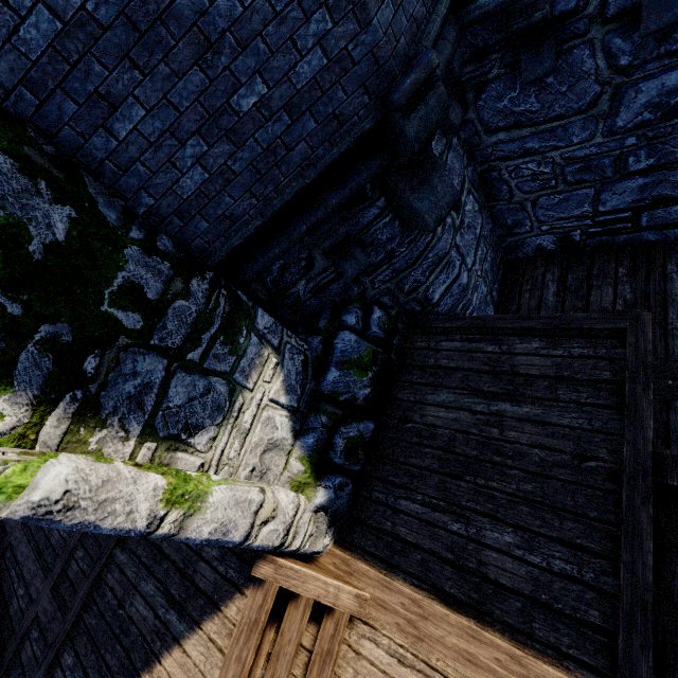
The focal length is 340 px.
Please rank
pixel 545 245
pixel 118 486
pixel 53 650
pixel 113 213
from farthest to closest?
pixel 545 245
pixel 53 650
pixel 113 213
pixel 118 486

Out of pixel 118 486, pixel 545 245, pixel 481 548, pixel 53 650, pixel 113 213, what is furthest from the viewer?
pixel 545 245

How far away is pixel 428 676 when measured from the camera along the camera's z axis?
2633 millimetres

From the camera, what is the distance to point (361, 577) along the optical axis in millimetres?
3219

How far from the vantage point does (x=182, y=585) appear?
370cm

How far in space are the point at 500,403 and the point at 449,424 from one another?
542 millimetres

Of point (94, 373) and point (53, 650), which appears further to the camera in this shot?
point (53, 650)

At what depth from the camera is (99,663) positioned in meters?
3.79

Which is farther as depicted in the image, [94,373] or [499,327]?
[499,327]

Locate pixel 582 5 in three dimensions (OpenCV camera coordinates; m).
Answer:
(2.38, -3.27, 3.32)

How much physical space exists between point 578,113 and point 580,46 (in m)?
0.74

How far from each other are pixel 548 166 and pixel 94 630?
840cm

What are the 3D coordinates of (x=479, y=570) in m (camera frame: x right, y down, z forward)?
(1.15, 1.90, 2.79)

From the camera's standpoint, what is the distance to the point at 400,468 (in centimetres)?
357

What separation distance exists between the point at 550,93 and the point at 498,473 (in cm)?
437

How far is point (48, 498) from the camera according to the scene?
1.84m

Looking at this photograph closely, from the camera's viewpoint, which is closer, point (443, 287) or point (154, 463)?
point (154, 463)

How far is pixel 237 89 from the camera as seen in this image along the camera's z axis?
2188 mm

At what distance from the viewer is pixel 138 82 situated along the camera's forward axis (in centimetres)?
202

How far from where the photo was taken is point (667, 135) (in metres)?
4.00

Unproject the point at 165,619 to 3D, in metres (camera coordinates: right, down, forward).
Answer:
(-1.84, 2.98, 3.60)

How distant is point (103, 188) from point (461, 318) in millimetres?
3613

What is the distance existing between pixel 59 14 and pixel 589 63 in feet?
15.6
